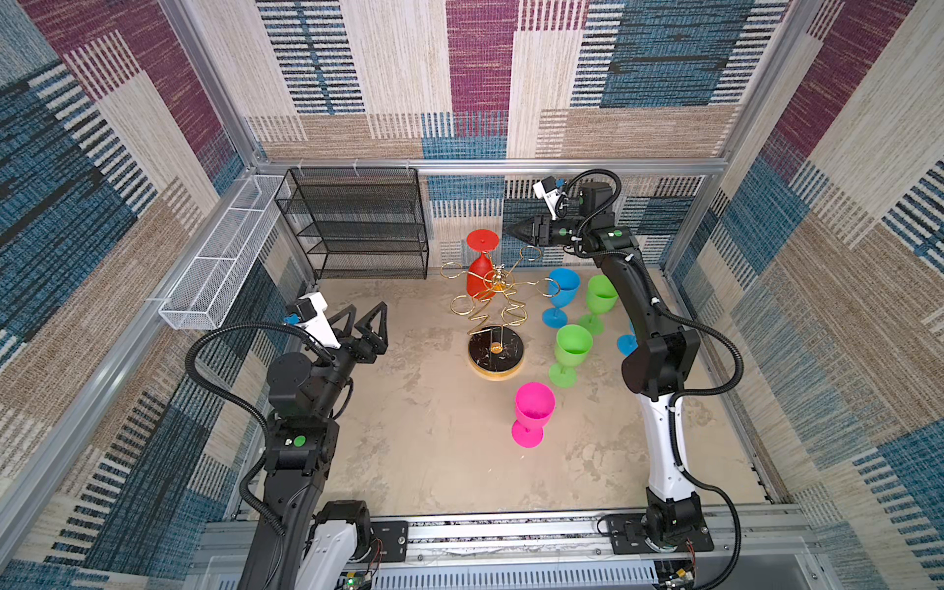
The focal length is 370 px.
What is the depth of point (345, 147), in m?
0.931
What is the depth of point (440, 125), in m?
0.892
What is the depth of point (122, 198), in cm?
60.3
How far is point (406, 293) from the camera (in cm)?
117.8
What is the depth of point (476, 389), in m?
0.963
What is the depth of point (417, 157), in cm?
95.7
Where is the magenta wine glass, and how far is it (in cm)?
(535, 401), 79.6 cm
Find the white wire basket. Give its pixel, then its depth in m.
(205, 294), 0.722 m
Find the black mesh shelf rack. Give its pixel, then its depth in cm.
(364, 221), 111.5 cm
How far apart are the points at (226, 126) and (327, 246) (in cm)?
39.2
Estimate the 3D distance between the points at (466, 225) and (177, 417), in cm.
83.0
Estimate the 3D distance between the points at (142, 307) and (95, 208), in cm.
16.6
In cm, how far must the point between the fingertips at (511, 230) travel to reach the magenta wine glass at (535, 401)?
38.5
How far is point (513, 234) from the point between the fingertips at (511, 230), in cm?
3.8
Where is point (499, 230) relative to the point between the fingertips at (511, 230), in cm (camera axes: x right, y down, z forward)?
-2.4, -0.7, 3.2
